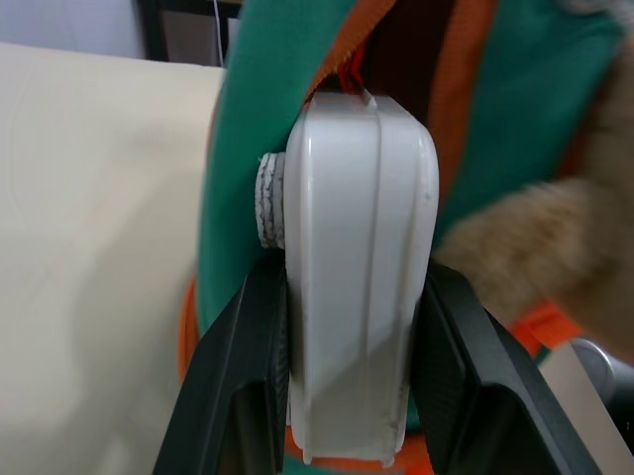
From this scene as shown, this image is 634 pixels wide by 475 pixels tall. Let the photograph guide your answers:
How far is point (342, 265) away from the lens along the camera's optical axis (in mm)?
70

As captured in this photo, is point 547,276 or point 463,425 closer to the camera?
point 463,425

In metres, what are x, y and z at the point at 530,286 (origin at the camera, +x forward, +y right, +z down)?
(0.087, 0.048, 0.011)

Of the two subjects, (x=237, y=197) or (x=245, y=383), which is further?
(x=237, y=197)

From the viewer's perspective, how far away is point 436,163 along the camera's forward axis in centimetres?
7.0

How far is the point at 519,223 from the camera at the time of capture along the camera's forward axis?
0.090 metres

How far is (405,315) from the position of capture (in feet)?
0.237

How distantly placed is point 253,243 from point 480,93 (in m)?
0.068

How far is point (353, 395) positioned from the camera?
80mm

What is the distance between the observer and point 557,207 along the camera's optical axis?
0.090m

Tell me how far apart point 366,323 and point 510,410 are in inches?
1.05

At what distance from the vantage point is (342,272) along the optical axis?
7.0 cm

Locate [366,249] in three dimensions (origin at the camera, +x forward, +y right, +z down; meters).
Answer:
(0.069, 0.009, 0.002)

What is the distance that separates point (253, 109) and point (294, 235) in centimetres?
2.9

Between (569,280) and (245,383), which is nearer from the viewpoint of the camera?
(245,383)

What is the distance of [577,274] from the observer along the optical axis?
0.295 feet

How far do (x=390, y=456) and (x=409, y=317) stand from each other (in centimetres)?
3.9

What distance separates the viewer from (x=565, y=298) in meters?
0.095

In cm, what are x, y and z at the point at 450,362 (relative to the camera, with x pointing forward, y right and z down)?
(6.2, 2.1, 2.0)

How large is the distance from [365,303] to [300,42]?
5.2 centimetres

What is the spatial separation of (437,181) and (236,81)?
4.4 centimetres
